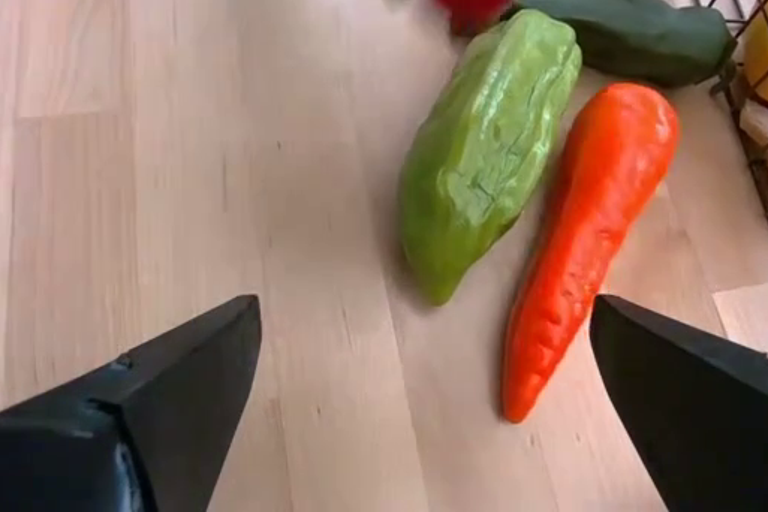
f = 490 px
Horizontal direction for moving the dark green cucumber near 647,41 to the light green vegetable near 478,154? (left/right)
left

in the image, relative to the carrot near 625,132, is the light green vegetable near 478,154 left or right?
left

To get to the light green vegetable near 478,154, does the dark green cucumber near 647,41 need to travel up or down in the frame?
down

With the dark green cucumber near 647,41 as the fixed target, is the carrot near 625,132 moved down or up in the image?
up

